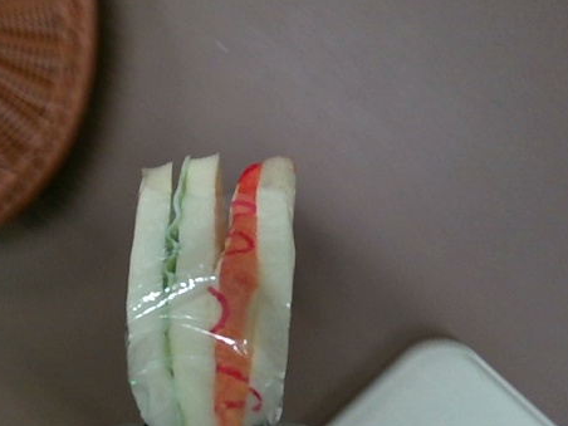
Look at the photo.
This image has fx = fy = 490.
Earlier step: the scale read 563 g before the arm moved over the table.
> Determine whether the sandwich located at (201, 316) or the spot at pixel (93, 254) is closer to the camera.
the sandwich located at (201, 316)
> Estimate, in the real 3D scene, the distance from the spot at pixel (93, 254) to the sandwich located at (201, 316). Use mm.
268 mm
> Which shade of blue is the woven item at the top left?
The woven item at the top left isn't blue; it is reddish-brown.
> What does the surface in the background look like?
plain, greyish-brown
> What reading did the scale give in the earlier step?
563 g
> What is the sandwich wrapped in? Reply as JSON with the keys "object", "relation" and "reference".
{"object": "sandwich", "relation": "in", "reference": "clear plastic wrap"}
